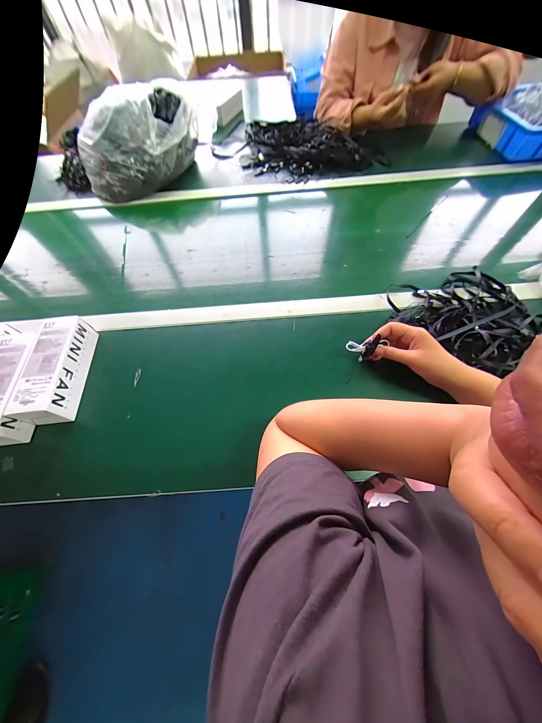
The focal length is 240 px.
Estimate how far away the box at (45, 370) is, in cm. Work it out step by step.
Edge pixels: (68, 316), (37, 425)
Real size ~ 19.3 cm
Size in pixels = sqrt((68 - 37)**2 + (425 - 316)**2) = 113 px
Depth = focal length * real size / size in pixels = 240 * 19.3 / 113 = 41.0 cm
